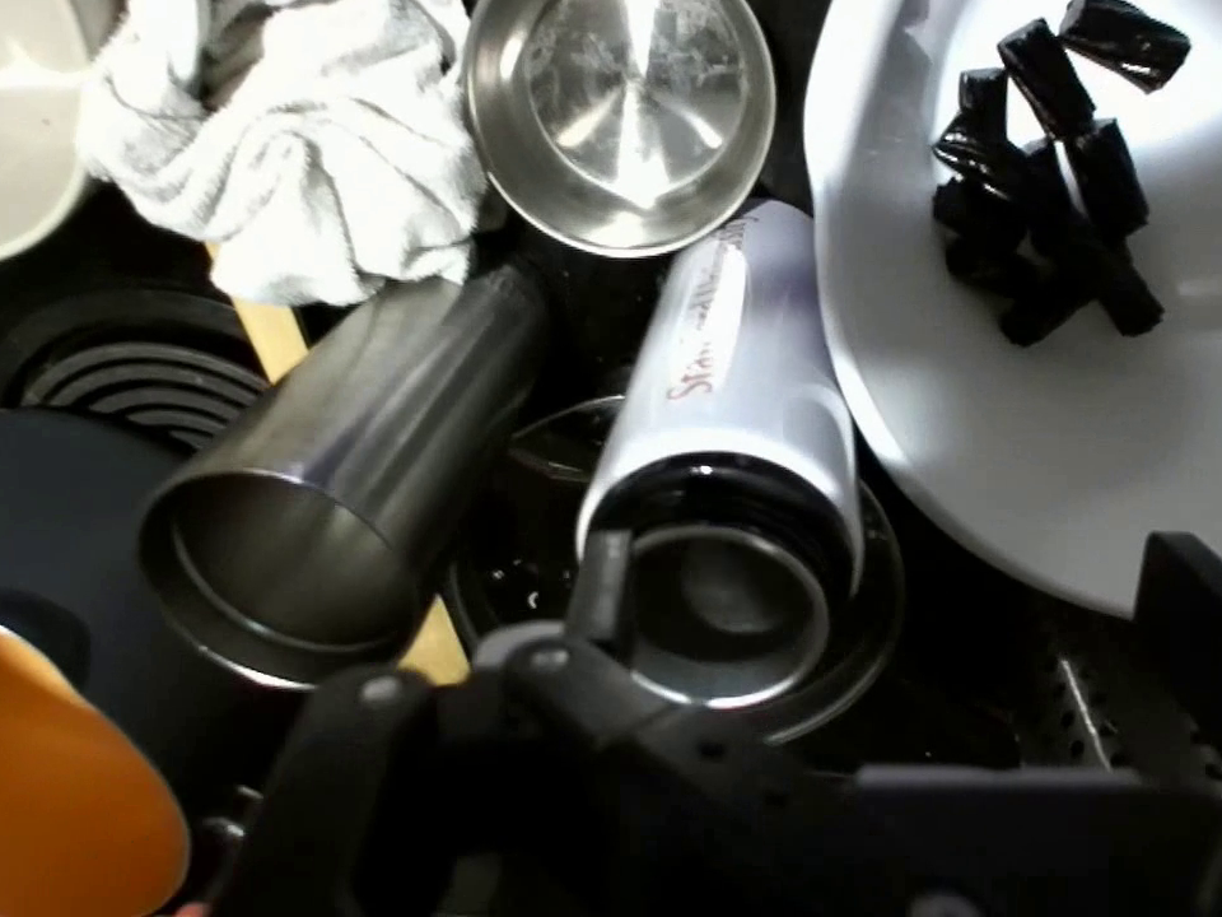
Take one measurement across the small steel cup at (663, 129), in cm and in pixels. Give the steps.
Actual size: about 10.6 cm
Opposite edges: (472, 129), (772, 129)
Size in the image = 772 - 472 = 300 px
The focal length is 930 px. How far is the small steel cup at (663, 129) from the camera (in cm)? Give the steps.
Distance from the camera = focal length * actual size / size in the image = 930 * 10.6 / 300 = 32.9 cm
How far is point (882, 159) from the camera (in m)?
0.306
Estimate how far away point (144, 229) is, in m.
0.405
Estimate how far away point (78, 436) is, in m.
0.419
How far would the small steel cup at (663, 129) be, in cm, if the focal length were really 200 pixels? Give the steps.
Distance from the camera = focal length * actual size / size in the image = 200 * 10.6 / 300 = 7.1 cm
